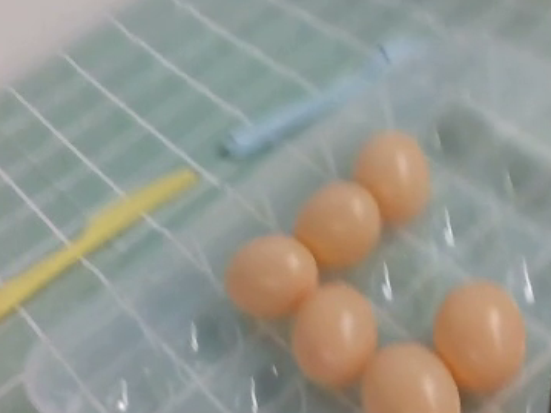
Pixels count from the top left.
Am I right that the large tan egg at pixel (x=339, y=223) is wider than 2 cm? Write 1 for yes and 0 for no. 1
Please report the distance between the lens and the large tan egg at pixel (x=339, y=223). 50.8 cm.
